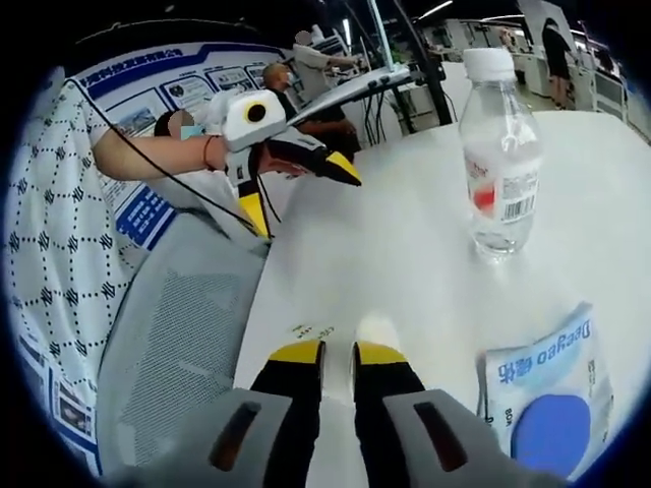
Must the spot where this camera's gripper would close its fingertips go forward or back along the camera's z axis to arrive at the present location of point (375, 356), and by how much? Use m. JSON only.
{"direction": "back", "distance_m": 0.037}

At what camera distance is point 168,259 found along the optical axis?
9.02 inches

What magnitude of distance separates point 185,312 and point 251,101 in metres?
0.273

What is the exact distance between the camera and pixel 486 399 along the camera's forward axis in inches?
3.63

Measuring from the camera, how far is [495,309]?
0.138m

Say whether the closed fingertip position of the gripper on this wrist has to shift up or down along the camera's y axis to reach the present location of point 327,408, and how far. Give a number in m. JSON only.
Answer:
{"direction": "down", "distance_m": 0.087}

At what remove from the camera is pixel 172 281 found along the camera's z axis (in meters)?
0.225

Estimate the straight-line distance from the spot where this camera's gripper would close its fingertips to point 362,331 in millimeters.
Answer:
66

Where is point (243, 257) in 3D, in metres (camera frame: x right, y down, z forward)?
(-0.146, 0.017, 0.319)

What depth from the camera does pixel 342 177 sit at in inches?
8.64

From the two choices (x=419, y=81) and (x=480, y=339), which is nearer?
(x=480, y=339)

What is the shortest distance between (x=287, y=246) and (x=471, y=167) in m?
0.279

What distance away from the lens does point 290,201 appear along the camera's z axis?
1.443 ft

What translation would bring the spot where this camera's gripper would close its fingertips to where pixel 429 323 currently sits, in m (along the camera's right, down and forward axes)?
(0.069, 0.011, 0.036)

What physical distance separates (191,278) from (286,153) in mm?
211

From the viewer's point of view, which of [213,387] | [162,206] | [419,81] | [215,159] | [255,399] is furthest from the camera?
[162,206]

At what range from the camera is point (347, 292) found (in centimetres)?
22.6

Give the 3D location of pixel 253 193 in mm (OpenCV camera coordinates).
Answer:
(-81, -53, 197)

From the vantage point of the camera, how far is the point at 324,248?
0.289 m

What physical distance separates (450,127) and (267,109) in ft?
1.231

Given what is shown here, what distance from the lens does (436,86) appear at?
1.213 feet

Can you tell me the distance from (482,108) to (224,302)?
0.346 m

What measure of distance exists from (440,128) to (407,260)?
346mm

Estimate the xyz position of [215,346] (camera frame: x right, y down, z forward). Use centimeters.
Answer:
(-16.4, 13.5, 23.5)

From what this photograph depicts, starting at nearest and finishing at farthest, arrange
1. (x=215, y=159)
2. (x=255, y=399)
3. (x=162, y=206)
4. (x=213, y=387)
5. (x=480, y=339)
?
(x=255, y=399)
(x=480, y=339)
(x=213, y=387)
(x=215, y=159)
(x=162, y=206)

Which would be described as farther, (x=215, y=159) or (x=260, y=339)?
(x=215, y=159)

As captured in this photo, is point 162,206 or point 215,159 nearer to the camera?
point 215,159
